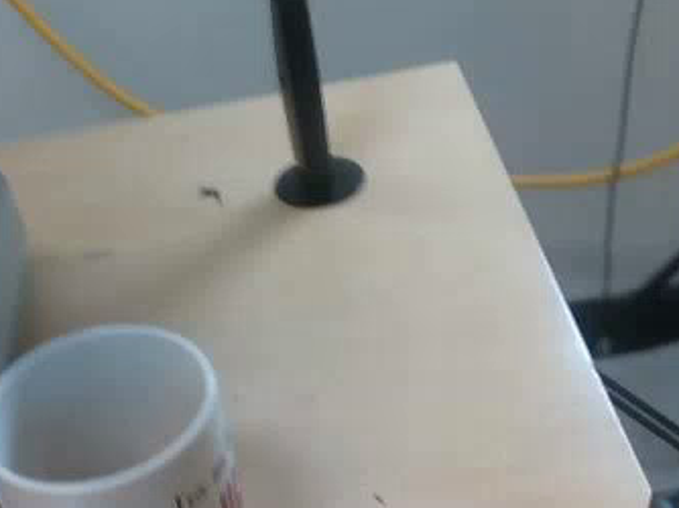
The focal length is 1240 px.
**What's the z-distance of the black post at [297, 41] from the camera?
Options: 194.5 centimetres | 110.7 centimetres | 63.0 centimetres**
63.0 centimetres

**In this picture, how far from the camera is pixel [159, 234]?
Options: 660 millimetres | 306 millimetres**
660 millimetres

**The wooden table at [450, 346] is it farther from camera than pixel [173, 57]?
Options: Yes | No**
No

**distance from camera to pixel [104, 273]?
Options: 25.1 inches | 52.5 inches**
25.1 inches

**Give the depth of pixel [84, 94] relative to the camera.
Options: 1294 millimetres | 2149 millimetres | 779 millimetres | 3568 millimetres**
1294 millimetres

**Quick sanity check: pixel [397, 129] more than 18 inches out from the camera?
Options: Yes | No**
Yes

